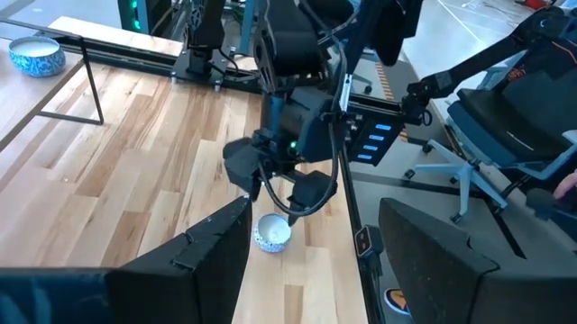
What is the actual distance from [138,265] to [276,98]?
1.069ft

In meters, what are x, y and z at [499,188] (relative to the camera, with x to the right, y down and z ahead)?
(1.625, 0.184, 2.243)

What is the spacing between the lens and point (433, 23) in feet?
12.87

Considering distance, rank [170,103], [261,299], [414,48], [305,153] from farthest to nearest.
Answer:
[414,48] → [170,103] → [261,299] → [305,153]

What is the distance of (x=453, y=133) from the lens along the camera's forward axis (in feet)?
9.02

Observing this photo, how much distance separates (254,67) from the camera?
866mm

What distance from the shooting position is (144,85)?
702mm

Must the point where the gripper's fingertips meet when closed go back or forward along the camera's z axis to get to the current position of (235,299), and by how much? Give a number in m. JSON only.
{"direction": "back", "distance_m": 0.021}

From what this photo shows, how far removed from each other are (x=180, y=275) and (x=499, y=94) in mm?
2463

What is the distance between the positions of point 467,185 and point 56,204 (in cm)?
222.5

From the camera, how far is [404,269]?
8.8cm

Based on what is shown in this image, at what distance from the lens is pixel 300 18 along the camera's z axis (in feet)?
1.21

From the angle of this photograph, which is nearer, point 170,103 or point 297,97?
point 297,97

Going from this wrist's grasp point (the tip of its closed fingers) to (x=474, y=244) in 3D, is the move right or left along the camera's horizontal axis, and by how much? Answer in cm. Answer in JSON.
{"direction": "right", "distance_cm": 3.4}

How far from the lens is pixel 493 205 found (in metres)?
2.12

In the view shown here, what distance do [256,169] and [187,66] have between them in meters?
0.51

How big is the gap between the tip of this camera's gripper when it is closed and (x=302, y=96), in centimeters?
24.8

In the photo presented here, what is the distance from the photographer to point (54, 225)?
1.435ft

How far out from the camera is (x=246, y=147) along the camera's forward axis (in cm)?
42.0

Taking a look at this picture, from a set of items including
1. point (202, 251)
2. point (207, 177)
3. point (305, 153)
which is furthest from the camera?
point (207, 177)

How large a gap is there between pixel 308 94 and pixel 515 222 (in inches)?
93.34

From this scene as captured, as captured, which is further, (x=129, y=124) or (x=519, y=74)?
(x=519, y=74)

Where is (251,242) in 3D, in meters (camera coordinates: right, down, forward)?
(-0.066, 0.134, 0.501)

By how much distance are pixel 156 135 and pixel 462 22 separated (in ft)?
15.75

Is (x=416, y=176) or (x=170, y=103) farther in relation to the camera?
(x=416, y=176)

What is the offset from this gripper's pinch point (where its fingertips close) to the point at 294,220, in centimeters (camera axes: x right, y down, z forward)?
(-0.4, 6.9, 34.7)

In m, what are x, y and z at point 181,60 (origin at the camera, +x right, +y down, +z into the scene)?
(-0.284, -0.272, 0.760)
